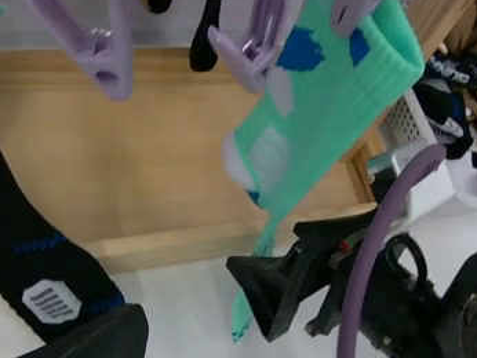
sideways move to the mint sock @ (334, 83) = Right: 19 mm
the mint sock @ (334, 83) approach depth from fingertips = 175 mm
